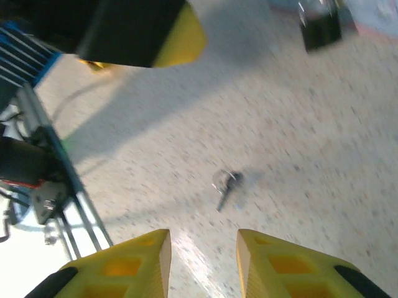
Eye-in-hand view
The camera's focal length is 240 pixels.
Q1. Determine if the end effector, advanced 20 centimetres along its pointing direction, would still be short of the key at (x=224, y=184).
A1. no

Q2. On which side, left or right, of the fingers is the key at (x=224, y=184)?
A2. Right, I think.

